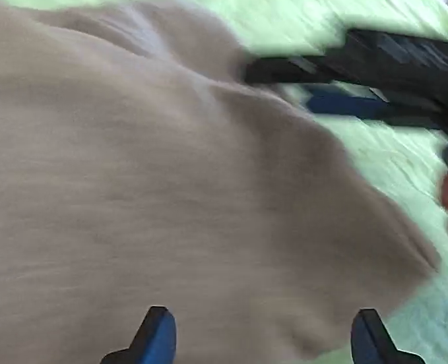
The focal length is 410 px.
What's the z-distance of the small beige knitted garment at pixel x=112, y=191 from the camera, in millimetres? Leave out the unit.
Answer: 182
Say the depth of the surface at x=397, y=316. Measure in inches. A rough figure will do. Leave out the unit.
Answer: 8
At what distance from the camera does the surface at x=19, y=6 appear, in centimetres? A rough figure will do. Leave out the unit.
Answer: 29
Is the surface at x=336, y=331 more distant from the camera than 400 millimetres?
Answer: no
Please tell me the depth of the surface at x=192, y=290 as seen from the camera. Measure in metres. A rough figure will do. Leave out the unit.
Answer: 0.17
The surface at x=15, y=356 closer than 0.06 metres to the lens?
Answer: no
